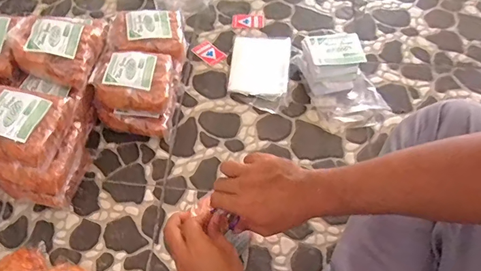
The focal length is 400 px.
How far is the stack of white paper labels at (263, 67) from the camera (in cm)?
94.3
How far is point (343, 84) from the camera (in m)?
0.840
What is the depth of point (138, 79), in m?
0.773
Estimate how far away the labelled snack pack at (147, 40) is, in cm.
87.0
